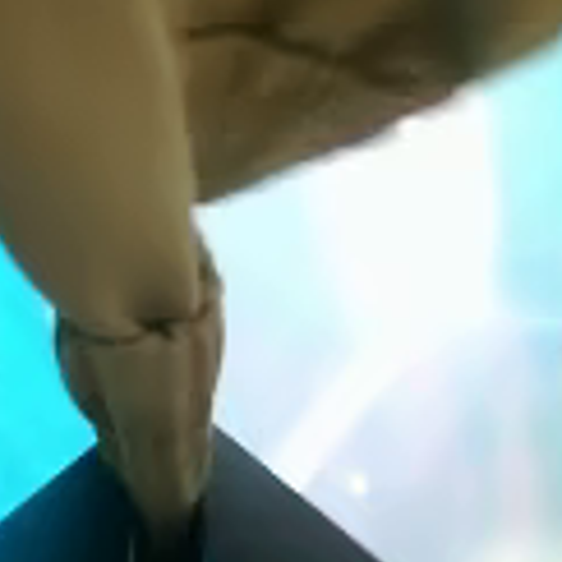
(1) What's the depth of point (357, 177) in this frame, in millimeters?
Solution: Estimated at 354 mm.
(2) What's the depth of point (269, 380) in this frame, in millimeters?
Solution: Estimated at 321 mm.
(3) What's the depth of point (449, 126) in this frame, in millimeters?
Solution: Estimated at 406 mm.
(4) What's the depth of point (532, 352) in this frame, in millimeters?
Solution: Estimated at 472 mm.
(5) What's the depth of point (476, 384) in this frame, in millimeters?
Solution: Estimated at 431 mm.
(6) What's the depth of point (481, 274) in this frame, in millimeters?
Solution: Estimated at 432 mm.
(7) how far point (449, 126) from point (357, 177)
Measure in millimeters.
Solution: Just about 67 mm.
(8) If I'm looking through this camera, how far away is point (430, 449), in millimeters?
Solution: Looks like 403 mm.
